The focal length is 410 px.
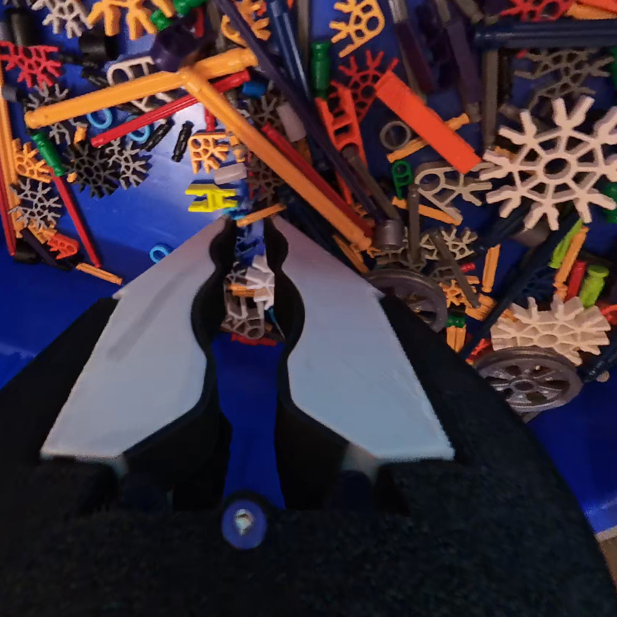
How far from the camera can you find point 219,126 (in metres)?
0.134

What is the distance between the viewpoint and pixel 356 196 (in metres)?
0.139

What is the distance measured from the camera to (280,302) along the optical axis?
10.6cm

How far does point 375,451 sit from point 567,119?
0.355 feet

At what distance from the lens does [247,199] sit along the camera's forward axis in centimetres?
15.2

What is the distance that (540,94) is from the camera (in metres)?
0.120

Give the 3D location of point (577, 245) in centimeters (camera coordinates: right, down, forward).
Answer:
(9.1, -2.3, 15.3)

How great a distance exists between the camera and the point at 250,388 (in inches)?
7.30

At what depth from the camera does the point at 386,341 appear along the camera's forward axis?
0.088 meters

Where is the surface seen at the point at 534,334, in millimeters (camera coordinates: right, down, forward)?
(85, 8, 173)

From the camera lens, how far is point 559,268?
0.161m

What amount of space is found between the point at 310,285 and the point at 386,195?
6.2 centimetres

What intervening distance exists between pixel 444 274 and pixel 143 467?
0.128 meters

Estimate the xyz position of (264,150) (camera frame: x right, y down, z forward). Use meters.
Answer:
(-0.015, -0.051, 0.125)

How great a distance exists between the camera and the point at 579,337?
0.563 ft

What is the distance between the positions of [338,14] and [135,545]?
5.19 inches
